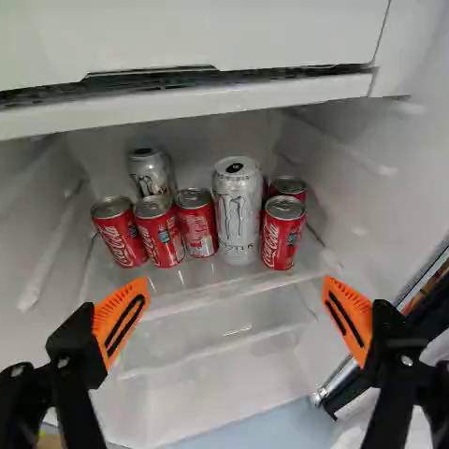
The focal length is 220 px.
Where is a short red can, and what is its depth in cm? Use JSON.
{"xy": [111, 214], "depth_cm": 29.6}
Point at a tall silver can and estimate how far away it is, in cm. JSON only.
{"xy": [237, 175], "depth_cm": 26.3}
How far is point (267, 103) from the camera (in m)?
0.18
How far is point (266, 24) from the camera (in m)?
0.14
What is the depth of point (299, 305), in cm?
47.4
